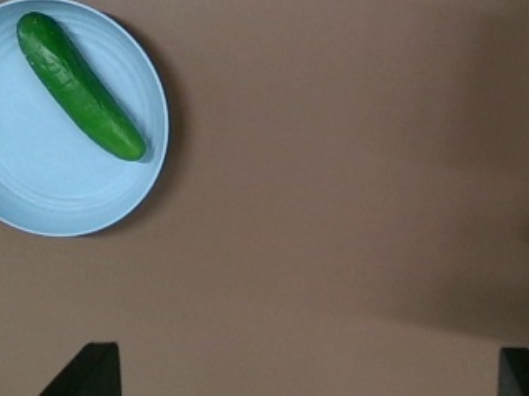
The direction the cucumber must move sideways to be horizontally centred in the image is right.
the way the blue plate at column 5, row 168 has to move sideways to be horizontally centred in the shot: right.
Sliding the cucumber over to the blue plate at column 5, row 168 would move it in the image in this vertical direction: down.
